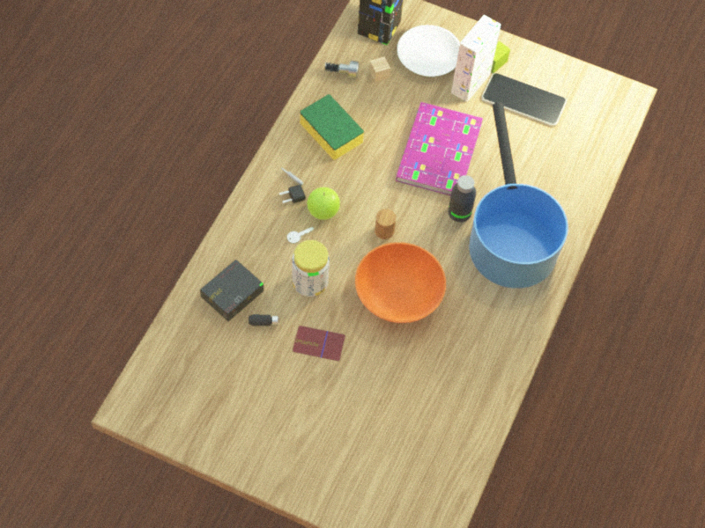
From where the picture was taken, the book at (439, 149) is about eight feet away.
By my estimate, the pot at (515, 225) is eight feet from the camera.
The box at (475, 58) sits eight feet from the camera.
